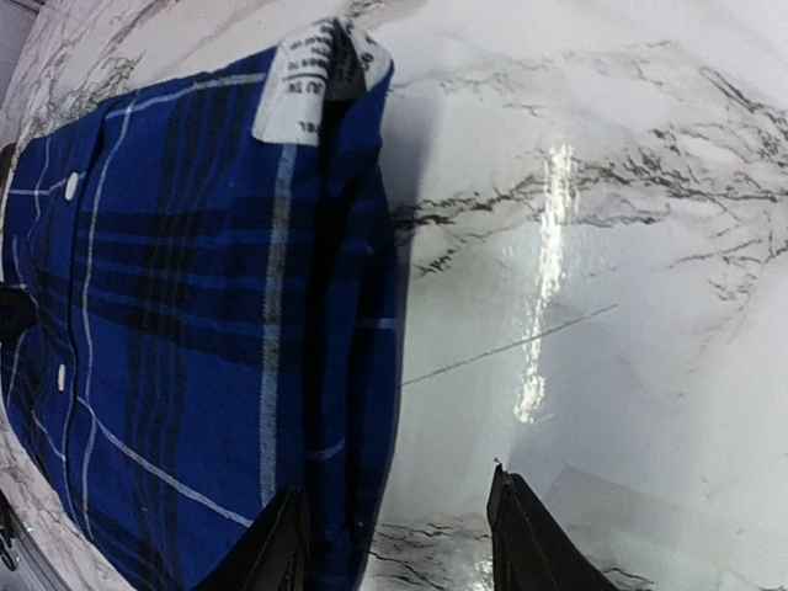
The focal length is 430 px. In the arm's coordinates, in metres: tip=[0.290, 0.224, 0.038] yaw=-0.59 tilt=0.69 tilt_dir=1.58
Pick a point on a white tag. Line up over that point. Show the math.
White tag: pixel (326, 62)
Where the gripper would land: (429, 472)
Error right in the image ≈ -0.004 m
Error up in the image ≈ 0.103 m
Image right, in the arm's axes = (cos(yaw), sin(yaw)) = (cos(-0.59), sin(-0.59)) = (0.831, -0.556)
Image up, in the arm's axes = (-sin(yaw), cos(yaw)) = (0.556, 0.831)
Move = error right × image right + error up × image up = -0.004 × (0.831, -0.556) + 0.103 × (0.556, 0.831) = (0.054, 0.088) m
Target = tip + move = (0.290, 0.224) + (0.054, 0.088) = (0.344, 0.312) m
Distance to move = √(0.054² + 0.088²) = 0.103 m
Lined up before the move (within 0.02 m)? 0.103 ≥ 0.02, so no
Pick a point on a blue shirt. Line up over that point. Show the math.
Blue shirt: pixel (203, 369)
Where the gripper would land: (429, 472)
Error right in the image ≈ -0.046 m
Error up in the image ≈ 0.033 m
Image right, in the arm's axes = (cos(yaw), sin(yaw)) = (cos(-0.59), sin(-0.59)) = (0.831, -0.556)
Image up, in the arm's axes = (-sin(yaw), cos(yaw)) = (0.556, 0.831)
Move = error right × image right + error up × image up = -0.046 × (0.831, -0.556) + 0.033 × (0.556, 0.831) = (-0.020, 0.053) m
Target = tip + move = (0.290, 0.224) + (-0.020, 0.053) = (0.270, 0.277) m
Distance to move = √((-0.020)² + 0.053²) = 0.057 m
Lined up before the move (within 0.02 m)? 0.057 ≥ 0.02, so no
